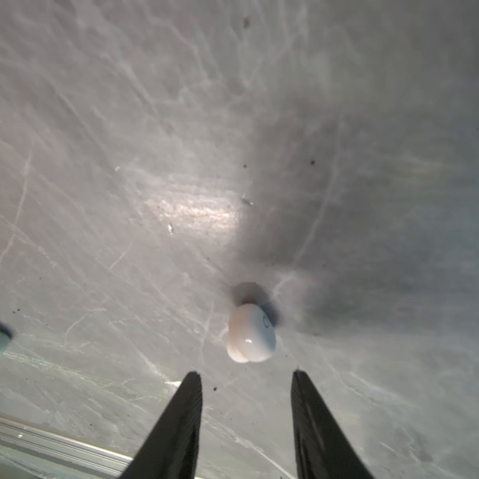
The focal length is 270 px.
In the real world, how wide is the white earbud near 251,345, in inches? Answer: 0.7 inches
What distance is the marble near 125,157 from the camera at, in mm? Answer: 84 millimeters
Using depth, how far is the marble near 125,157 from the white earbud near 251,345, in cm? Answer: 7.3 centimeters
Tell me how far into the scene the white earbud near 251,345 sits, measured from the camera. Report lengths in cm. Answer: 9.6 centimeters
